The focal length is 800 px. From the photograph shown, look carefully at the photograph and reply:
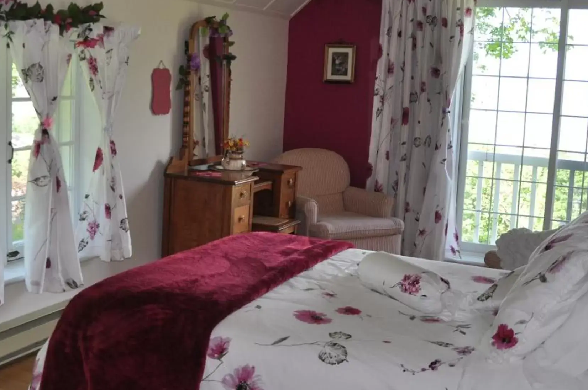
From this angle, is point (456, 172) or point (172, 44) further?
point (456, 172)

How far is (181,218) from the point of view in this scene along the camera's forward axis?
521 centimetres

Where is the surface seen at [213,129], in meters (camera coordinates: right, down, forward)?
(-0.57, -0.46, 5.60)

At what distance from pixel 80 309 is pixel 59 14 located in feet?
6.00

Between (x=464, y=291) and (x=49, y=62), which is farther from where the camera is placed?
(x=49, y=62)

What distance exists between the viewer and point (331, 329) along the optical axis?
9.33ft

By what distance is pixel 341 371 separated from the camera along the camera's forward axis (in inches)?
103

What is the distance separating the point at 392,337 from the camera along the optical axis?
2.78 metres

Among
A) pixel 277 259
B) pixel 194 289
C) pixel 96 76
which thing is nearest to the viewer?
pixel 194 289

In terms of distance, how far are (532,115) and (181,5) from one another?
2783 millimetres

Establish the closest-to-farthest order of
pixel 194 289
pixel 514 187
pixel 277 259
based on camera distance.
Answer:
pixel 194 289
pixel 277 259
pixel 514 187

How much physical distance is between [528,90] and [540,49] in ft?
1.03

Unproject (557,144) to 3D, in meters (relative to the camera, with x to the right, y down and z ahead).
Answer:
(1.95, -0.38, 6.10)

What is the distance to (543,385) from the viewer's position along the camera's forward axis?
2491mm

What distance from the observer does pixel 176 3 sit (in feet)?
16.9

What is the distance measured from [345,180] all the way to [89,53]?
2694 mm

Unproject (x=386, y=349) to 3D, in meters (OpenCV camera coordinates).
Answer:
(0.30, 0.51, 2.68)

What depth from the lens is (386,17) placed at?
6.16 metres

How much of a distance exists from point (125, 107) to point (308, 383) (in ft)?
8.69

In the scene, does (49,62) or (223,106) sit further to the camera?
(223,106)

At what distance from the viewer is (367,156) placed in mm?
6478

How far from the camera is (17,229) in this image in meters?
4.30

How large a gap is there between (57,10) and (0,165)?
0.88 metres
